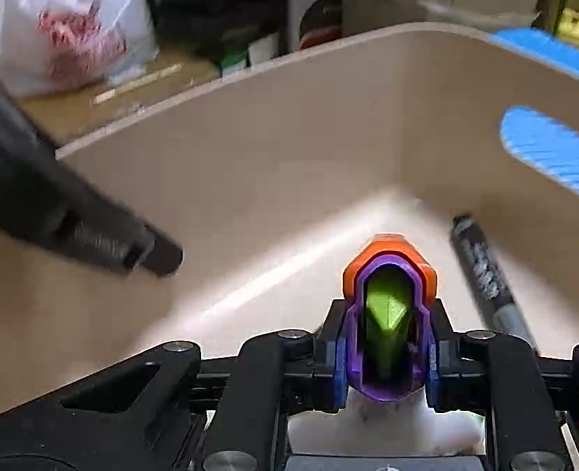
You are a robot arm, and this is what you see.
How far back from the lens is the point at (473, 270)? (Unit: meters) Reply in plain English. The point at (473, 270) appears at a camera distance of 0.28 meters.
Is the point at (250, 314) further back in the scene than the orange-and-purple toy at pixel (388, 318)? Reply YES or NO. YES
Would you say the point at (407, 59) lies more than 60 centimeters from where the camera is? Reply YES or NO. NO
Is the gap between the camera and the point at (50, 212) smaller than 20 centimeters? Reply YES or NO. YES
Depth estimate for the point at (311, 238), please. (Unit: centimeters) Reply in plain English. Looking through the camera, the point at (311, 238) is about 31 centimeters away.
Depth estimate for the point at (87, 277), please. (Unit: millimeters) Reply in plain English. The depth of the point at (87, 277) is 227 millimeters.
